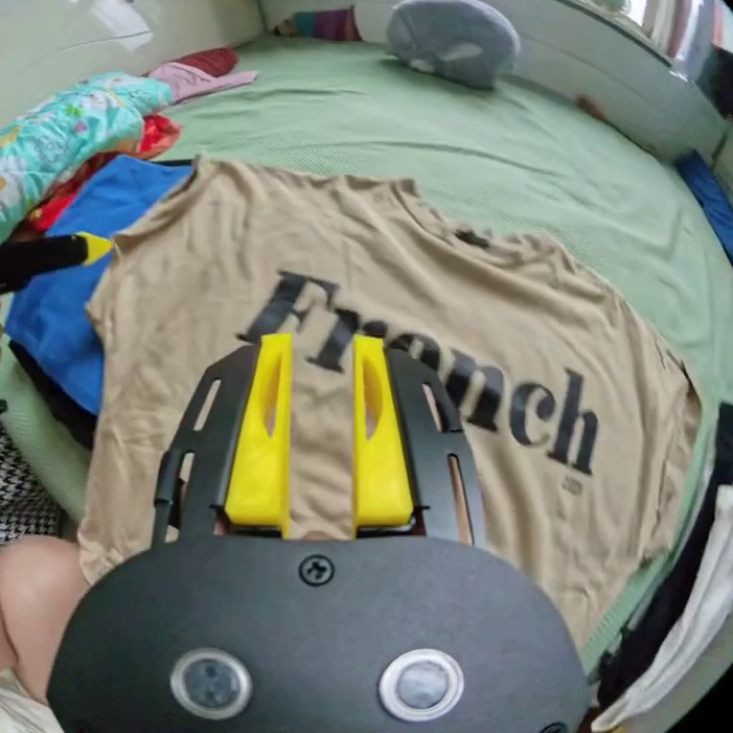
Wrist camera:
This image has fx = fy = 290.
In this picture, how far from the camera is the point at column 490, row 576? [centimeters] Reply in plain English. Close to 4.7 centimetres.
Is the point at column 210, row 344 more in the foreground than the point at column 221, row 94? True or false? true
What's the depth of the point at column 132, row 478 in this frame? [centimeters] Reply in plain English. Maybe 20.1 centimetres.
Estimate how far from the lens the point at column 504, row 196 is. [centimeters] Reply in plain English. Looks like 34.4 centimetres.
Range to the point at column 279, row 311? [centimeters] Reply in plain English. 26.2 centimetres.
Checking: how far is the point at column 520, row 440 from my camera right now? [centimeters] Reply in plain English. I'd say 23.0 centimetres.
